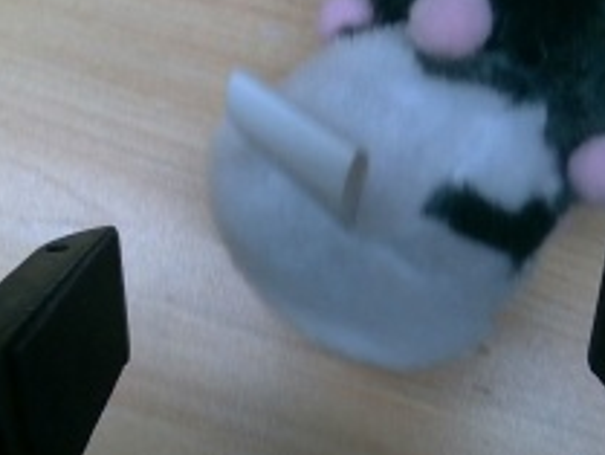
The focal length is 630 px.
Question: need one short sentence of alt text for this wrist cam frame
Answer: A small pale tube rests on a fuzzy grey and black object with pink round parts, on a wood-grain surface between dark gripper fingers.

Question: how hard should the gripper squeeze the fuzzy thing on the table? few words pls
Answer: Gently, it looks soft.

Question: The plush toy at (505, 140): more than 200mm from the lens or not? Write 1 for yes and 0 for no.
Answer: 0

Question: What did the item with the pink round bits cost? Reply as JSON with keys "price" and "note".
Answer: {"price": null, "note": "can't tell the price from the photo"}

